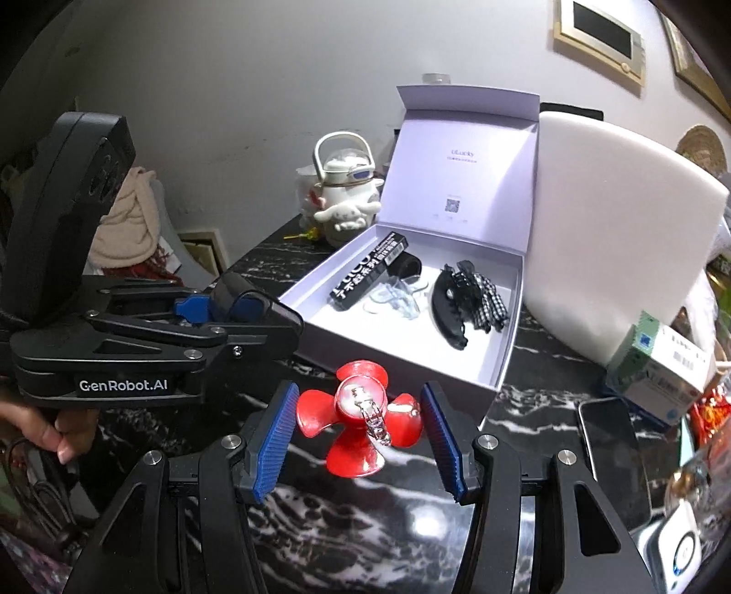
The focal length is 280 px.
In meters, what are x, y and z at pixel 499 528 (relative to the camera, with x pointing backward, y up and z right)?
(-0.043, -0.048, 0.031)

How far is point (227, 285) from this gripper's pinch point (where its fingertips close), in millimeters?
92

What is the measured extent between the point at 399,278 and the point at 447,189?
15.2 centimetres

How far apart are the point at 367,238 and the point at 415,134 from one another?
7.68 inches

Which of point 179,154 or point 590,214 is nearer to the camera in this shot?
point 590,214

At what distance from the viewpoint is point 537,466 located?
0.211 feet

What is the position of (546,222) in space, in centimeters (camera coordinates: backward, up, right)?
(-27.0, 10.7, 22.2)

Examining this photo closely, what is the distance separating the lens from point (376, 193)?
0.409 meters

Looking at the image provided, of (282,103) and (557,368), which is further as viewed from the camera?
(282,103)

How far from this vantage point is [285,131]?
2.002 ft

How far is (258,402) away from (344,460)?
179 millimetres

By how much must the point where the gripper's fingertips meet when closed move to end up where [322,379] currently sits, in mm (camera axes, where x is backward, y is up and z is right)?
(-140, -29, -38)

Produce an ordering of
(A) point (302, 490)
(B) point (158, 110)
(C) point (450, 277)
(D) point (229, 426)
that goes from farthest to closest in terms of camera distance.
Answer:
(B) point (158, 110)
(C) point (450, 277)
(D) point (229, 426)
(A) point (302, 490)

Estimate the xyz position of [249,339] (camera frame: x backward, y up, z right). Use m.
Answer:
(-0.125, -0.013, -0.052)

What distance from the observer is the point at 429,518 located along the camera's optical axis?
158 mm

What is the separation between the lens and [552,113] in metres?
0.195

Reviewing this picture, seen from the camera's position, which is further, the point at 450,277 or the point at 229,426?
the point at 450,277

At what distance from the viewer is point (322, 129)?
58.1 centimetres

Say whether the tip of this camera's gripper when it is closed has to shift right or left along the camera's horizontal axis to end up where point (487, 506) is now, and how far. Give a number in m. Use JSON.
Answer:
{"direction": "right", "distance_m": 0.029}

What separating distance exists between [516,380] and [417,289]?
0.171 meters

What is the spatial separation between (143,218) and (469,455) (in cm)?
103.8

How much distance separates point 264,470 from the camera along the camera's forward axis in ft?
0.232

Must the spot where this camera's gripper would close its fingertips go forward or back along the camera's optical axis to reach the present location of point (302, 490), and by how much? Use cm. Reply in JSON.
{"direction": "forward", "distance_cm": 5.4}

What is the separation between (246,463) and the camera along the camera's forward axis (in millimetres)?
68

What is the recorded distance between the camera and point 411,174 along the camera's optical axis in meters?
0.382

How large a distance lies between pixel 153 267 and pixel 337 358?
0.844 m

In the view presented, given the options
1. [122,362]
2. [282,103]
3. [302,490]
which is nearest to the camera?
[122,362]
